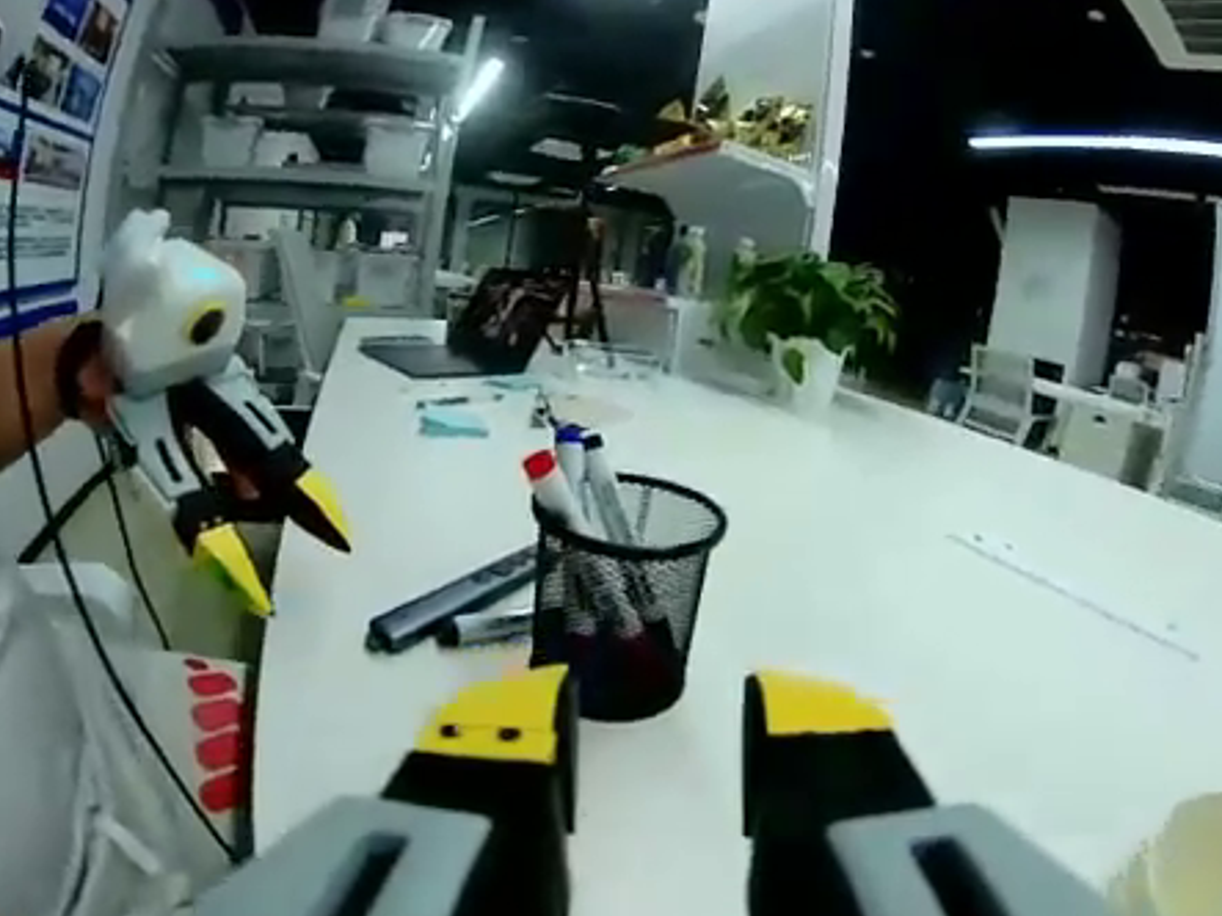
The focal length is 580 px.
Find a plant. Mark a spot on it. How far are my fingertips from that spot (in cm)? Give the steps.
Where the fingertips would meet: at (708, 631), depth ≈ 12.8 cm
Plant: at (795, 296), depth ≈ 104.8 cm
Forward = object depth − fingertip depth = 104.8 − 12.8 = 92.0 cm
Right of the fingertips ≈ 24.1 cm
Down from the fingertips ≈ -23.7 cm
Distance = √(forward² + right² + down²) = √(92.0² + 24.1² + (-23.7)²) = 98.0 cm
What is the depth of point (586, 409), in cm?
82.8
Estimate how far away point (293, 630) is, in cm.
25.0
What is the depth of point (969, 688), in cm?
28.0
